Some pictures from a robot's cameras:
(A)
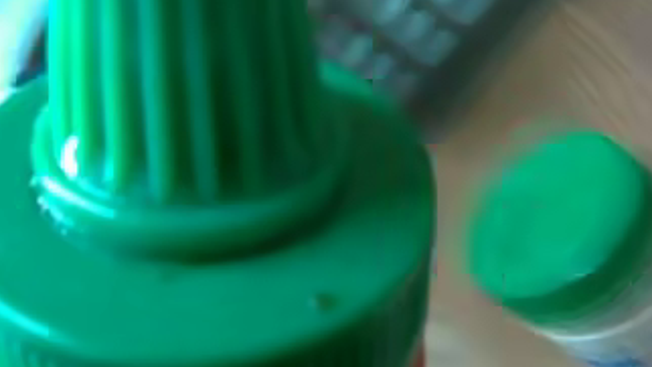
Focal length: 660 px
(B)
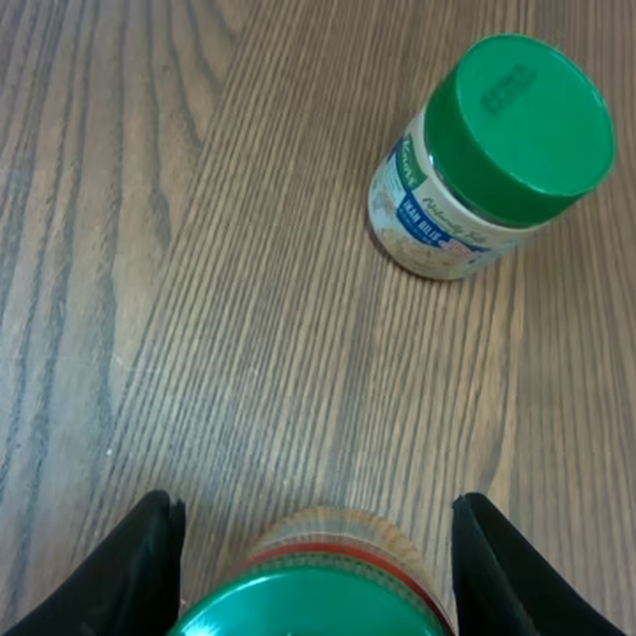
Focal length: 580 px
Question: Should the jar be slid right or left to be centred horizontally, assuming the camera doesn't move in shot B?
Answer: left

